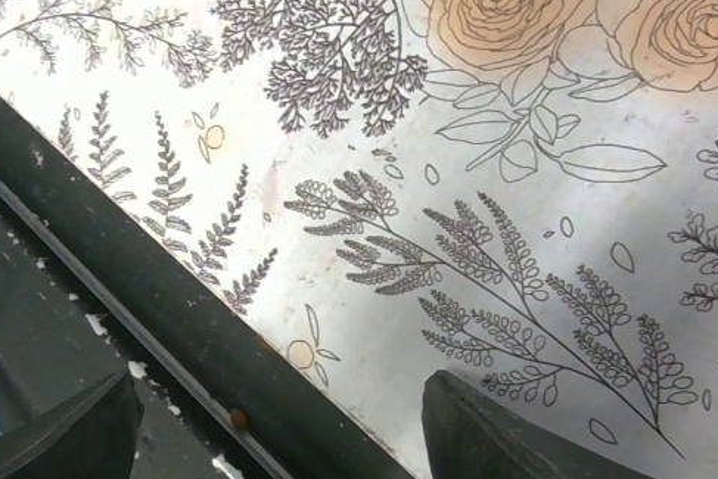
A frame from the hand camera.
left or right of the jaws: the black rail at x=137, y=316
left
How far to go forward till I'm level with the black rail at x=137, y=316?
2.2 in
